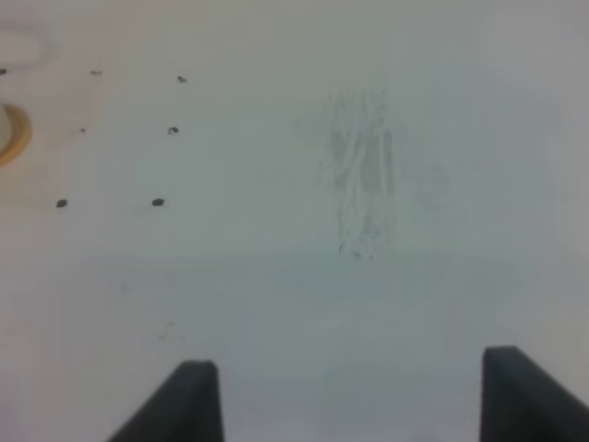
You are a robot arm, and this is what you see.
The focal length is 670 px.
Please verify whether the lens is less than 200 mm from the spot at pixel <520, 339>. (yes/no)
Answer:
no
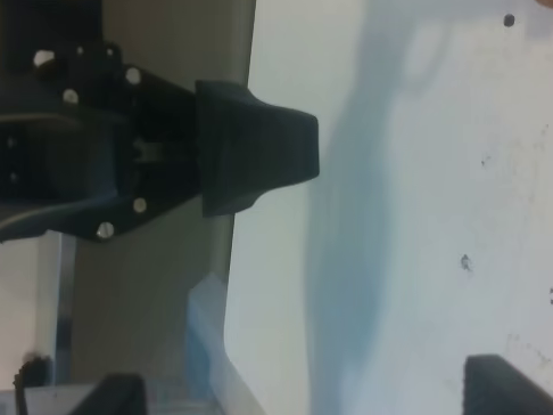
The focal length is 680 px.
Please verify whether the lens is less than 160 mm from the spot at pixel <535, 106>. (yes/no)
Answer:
no
